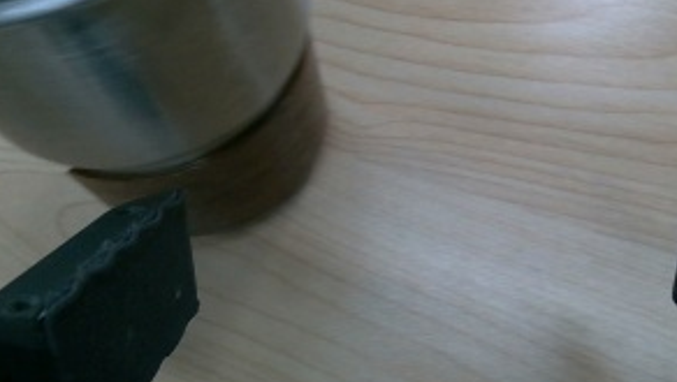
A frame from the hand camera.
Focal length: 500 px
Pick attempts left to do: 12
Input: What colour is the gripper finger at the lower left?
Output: Black or very dark grey
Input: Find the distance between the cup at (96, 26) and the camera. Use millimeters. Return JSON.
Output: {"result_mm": 67}
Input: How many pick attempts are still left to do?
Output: There are 12 pick attempts left to do.
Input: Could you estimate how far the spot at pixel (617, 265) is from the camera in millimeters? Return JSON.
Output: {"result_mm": 121}
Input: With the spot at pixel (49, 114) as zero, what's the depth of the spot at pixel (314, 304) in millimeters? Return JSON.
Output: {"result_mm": 45}
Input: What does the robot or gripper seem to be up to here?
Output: It seems to be moving near a round metallic object, perhaps to pick it up or just after setting it down.
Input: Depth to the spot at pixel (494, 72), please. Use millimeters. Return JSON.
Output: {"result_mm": 152}
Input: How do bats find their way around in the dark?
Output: Many bats use echolocation, making high-pitched calls and listening for the echoes.
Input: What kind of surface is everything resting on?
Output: A light wood-grain surface
